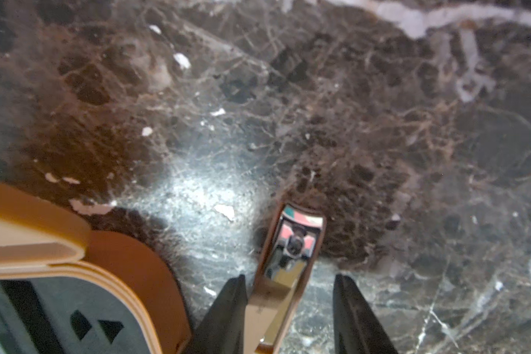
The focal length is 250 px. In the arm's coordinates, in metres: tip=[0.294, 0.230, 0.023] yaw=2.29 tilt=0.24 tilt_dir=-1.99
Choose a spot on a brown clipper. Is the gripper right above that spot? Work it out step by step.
Brown clipper: at (293, 245)
Spot straight below the gripper: (291, 280)
Gap right in the picture ~ 0.001 m
Gap up in the picture ~ 0.013 m
Picture right, in the arm's axes = (cos(yaw), sin(yaw)) = (cos(2.29), sin(2.29)) = (-0.659, 0.752)
Picture up, in the arm's axes = (-sin(yaw), cos(yaw)) = (-0.752, -0.659)
Move = gap right * picture right + gap up * picture up = 0.001 * (-0.659, 0.752) + 0.013 * (-0.752, -0.659) = (-0.010, -0.008) m
Goal = tip + move = (0.294, 0.230) + (-0.010, -0.008) = (0.284, 0.222) m
Distance to move = sqrt((-0.010)**2 + (-0.008)**2) = 0.013 m
Lined up (within 0.02 m)? 0.013 < 0.02, so yes
